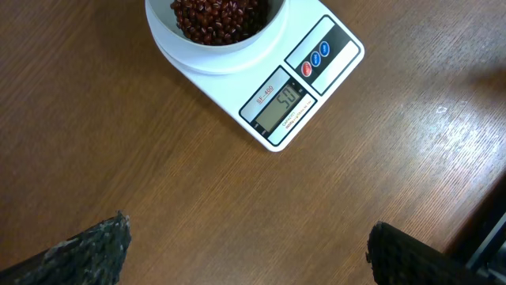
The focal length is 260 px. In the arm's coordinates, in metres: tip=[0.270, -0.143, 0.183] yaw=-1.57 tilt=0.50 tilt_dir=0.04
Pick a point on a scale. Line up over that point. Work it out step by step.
Scale: pixel (271, 81)
Going straight down, the gripper lands at: (256, 180)
Error right in the picture ≈ 0.015 m
Error up in the picture ≈ 0.106 m
Picture right, in the arm's axes = (cos(yaw), sin(yaw)) = (cos(-1.57), sin(-1.57)) = (0.001, -1.000)
Picture up, in the arm's axes = (-sin(yaw), cos(yaw)) = (1.000, 0.001)
Move = error right × picture right + error up × picture up = 0.015 × (0.001, -1.000) + 0.106 × (1.000, 0.001) = (0.106, -0.015) m
New position = tip + move = (0.270, -0.143) + (0.106, -0.015) = (0.376, -0.158) m
Distance to move = √(0.106² + (-0.015)²) = 0.107 m
Lined up already (within 0.02 m)? 0.107 ≥ 0.02, so no
